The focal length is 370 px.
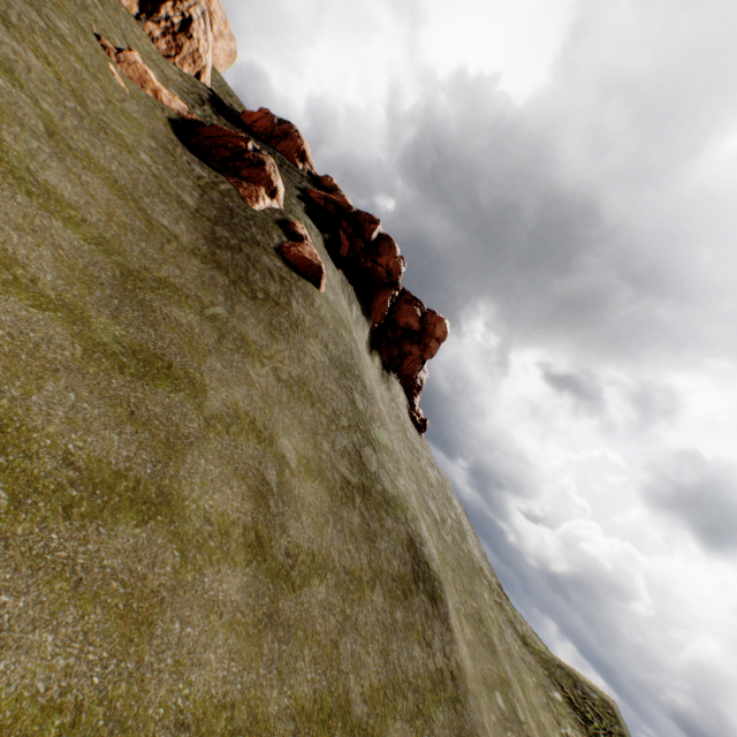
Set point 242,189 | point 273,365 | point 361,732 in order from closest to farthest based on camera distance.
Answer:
1. point 361,732
2. point 273,365
3. point 242,189

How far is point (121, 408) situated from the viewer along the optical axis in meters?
7.32

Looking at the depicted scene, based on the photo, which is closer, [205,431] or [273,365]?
[205,431]

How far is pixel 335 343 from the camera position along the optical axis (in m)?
19.5

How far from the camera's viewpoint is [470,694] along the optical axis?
14.8 m

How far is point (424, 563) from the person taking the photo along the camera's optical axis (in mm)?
16359

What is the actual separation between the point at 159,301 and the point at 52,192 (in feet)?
10.5

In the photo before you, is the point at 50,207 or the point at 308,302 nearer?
the point at 50,207

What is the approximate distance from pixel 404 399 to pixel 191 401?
97.9 ft

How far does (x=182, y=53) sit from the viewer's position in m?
26.7

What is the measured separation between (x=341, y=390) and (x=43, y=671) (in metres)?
14.2

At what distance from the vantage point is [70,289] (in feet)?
25.5

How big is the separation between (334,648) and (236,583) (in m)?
3.95

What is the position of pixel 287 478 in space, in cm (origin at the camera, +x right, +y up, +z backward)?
(-252, -342, -1145)

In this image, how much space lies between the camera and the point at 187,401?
355 inches

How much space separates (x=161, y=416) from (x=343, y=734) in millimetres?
8630

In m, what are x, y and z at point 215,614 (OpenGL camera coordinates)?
(-2.97, -4.78, -7.17)

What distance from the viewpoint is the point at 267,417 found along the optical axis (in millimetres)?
11953

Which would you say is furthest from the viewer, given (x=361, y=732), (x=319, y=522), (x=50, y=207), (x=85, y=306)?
(x=319, y=522)

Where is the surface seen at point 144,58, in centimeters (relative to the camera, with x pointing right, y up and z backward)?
(-1327, 1838, -2183)

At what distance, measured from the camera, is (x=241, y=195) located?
766 inches

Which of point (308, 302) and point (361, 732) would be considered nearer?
point (361, 732)

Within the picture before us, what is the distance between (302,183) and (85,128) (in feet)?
62.2
